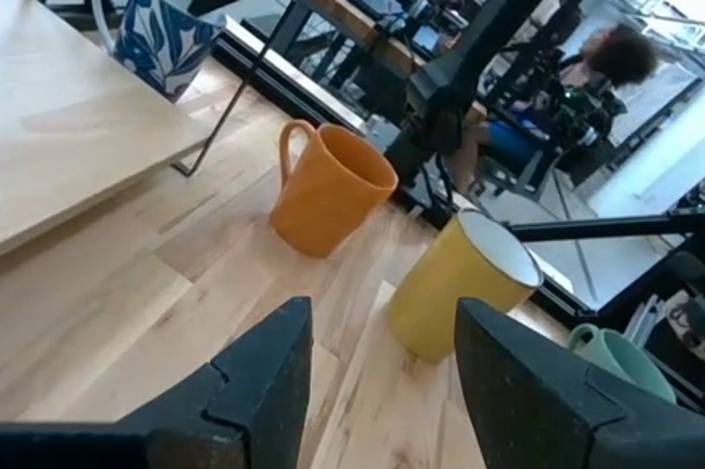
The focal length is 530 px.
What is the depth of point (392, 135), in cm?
83.7
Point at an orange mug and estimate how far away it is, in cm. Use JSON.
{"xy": [341, 180], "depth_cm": 44.0}
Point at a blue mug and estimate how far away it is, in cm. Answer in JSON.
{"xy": [162, 47], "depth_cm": 46.5}
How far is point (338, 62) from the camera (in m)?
2.681
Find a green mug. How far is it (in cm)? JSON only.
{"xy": [595, 345], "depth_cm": 49.7}
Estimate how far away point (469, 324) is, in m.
0.094
